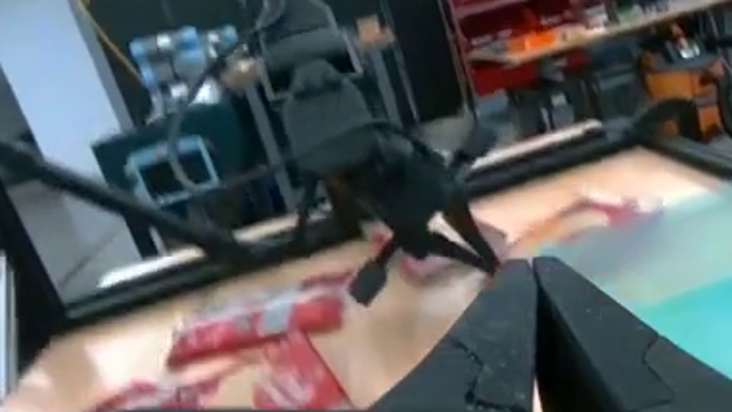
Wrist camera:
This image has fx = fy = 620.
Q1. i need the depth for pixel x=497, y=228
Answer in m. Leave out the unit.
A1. 0.61

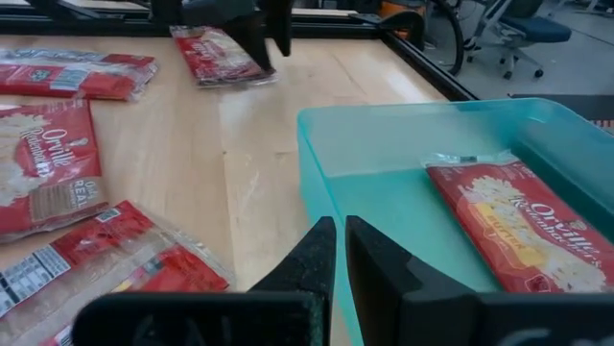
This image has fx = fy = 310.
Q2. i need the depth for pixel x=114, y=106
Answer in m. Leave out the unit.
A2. 0.32

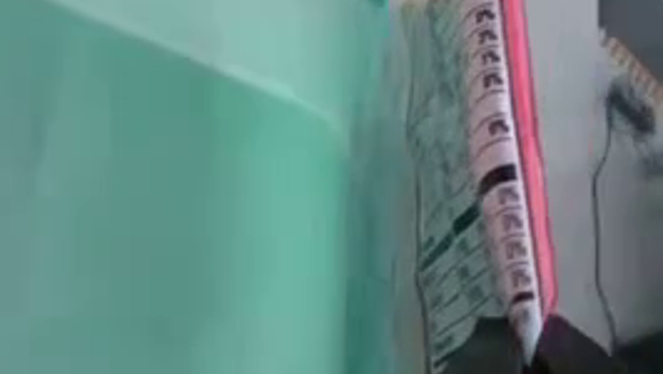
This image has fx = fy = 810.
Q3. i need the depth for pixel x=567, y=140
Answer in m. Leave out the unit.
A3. 2.19

